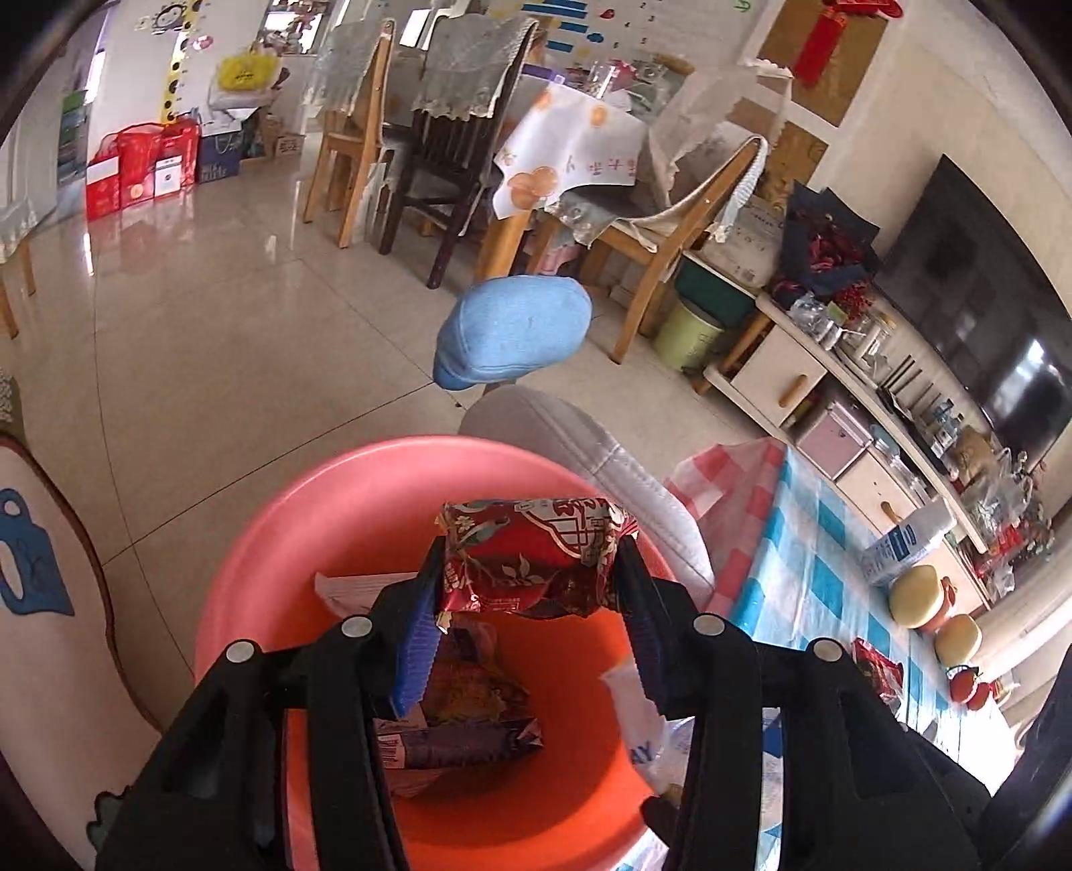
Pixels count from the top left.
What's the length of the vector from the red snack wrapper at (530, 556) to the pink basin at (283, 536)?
12.1 cm
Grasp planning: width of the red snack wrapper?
4.4 cm
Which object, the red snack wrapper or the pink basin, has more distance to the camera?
the pink basin
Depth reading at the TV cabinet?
111.6 cm
